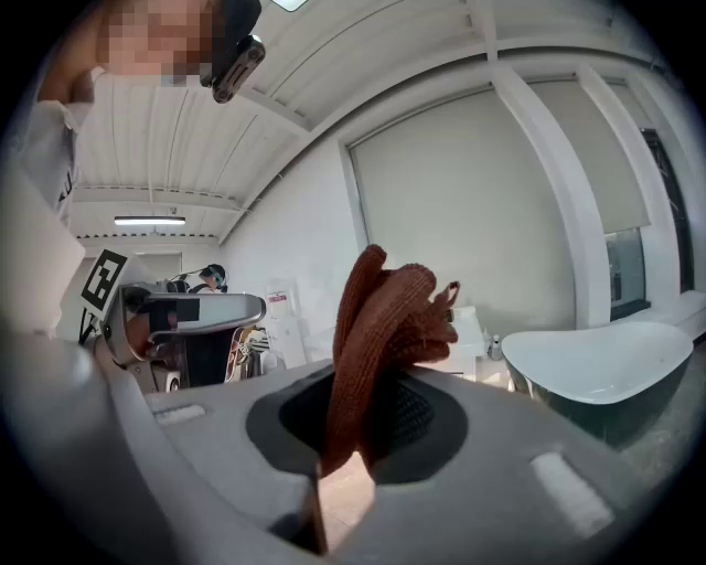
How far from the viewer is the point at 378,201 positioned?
1469 mm

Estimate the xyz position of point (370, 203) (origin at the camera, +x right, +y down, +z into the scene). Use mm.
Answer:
(144, -710, 1521)

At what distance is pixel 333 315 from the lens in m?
1.612

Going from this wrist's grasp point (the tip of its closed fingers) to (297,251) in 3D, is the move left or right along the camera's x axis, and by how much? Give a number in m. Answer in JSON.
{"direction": "left", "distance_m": 0.675}

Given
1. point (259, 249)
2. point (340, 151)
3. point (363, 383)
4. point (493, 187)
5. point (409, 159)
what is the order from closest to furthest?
point (363, 383) → point (493, 187) → point (409, 159) → point (340, 151) → point (259, 249)

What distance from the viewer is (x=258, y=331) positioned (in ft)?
7.172

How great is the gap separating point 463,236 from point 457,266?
0.228 metres

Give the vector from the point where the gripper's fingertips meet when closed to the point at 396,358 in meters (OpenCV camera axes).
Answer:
(0.030, -0.007, -0.019)

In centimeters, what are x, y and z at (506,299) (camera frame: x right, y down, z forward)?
(107.4, 15.7, 93.7)

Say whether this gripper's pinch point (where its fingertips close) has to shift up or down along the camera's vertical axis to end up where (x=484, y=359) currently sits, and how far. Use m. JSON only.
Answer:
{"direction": "down", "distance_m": 0.525}

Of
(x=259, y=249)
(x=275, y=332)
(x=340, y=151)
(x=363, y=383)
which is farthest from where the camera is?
(x=259, y=249)

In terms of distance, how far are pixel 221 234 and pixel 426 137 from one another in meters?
4.598

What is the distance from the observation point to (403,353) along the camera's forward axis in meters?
0.088

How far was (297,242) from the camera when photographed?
1.890 metres

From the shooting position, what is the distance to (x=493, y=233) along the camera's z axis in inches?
38.22

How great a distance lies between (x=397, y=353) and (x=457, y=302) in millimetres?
1296

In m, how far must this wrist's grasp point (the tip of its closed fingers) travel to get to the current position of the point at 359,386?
0.034

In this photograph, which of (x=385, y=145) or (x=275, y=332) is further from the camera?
(x=275, y=332)

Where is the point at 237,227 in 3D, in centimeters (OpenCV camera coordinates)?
(-255.1, -107.9, 311.6)

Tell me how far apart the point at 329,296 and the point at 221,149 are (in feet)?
7.384

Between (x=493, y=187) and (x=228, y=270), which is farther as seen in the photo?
(x=228, y=270)

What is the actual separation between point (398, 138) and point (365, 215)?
0.843m

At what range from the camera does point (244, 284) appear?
2923mm

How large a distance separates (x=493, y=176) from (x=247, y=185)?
3.167 meters

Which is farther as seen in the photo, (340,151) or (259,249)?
(259,249)

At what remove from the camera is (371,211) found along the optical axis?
4.989ft

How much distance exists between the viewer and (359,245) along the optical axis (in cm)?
144.3
